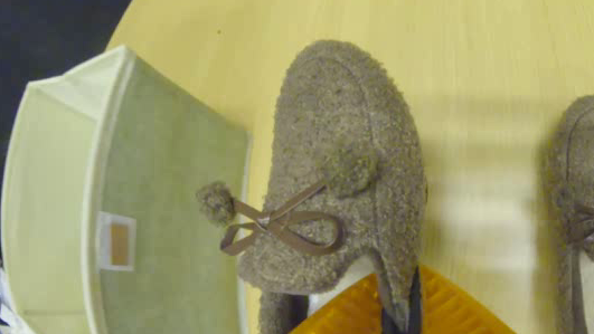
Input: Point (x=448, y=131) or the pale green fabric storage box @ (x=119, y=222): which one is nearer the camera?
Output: the pale green fabric storage box @ (x=119, y=222)
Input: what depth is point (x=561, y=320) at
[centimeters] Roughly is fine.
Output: 18 cm
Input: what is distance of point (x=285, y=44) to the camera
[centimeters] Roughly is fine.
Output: 39 cm
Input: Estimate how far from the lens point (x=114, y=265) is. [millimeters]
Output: 213 mm
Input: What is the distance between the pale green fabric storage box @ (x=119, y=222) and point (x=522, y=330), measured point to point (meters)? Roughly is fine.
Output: 0.31 m
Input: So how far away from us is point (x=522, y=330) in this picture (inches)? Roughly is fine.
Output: 9 in
